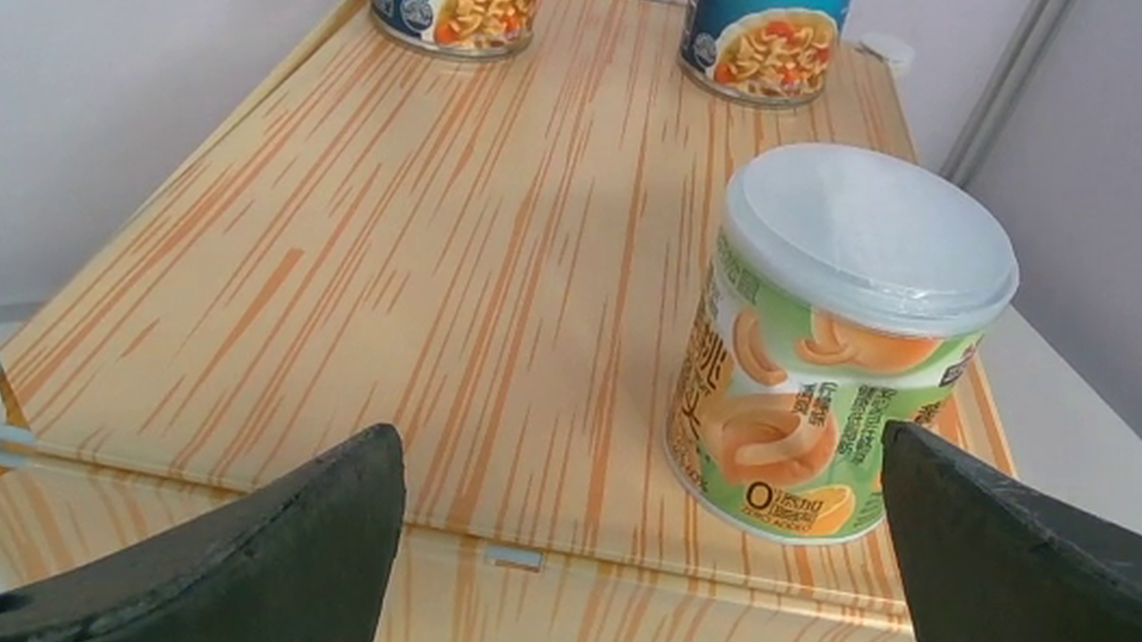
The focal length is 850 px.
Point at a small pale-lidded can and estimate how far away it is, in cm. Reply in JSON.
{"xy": [859, 275], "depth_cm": 18.9}
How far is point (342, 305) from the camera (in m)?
0.271
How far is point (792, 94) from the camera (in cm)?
44.5
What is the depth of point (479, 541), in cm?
21.9
